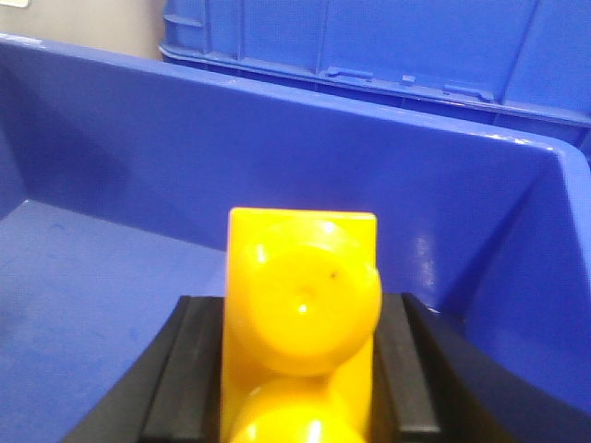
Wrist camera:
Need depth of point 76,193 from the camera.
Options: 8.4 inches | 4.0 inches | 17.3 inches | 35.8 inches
17.3 inches
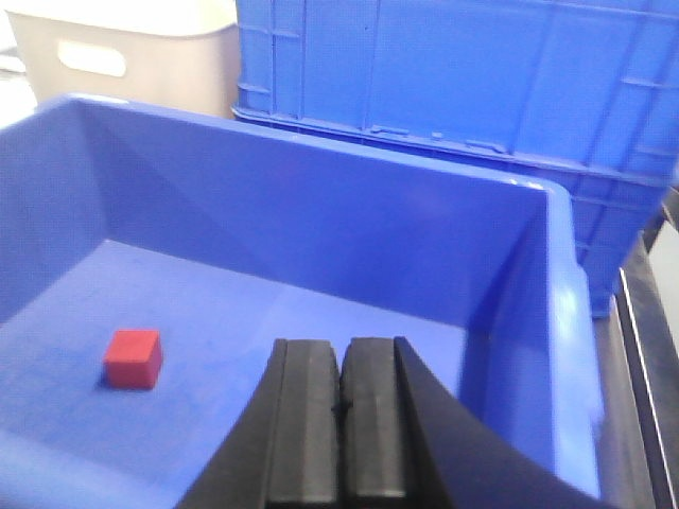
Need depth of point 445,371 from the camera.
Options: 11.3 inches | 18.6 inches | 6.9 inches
18.6 inches
